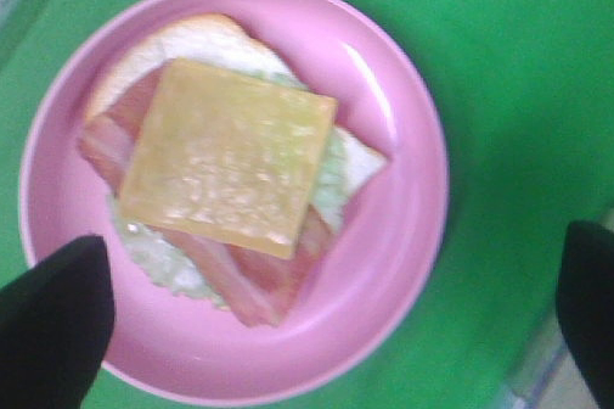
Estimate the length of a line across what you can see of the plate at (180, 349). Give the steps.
Actual size ≈ 20.5 cm
Opposite edges: (115, 18), (362, 358)
Size in pixels = √((362 − 115)² + (358 − 18)²) = 420 px
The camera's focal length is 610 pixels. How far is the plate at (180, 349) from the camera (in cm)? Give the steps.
Distance = focal length × actual size / size in pixels = 610 × 20.5 / 420 = 29.8 cm
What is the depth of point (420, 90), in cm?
29.6
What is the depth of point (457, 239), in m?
0.325
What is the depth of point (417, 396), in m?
0.322
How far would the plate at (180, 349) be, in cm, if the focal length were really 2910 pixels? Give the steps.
Distance = focal length × actual size / size in pixels = 2910 × 20.5 / 420 = 142.0 cm
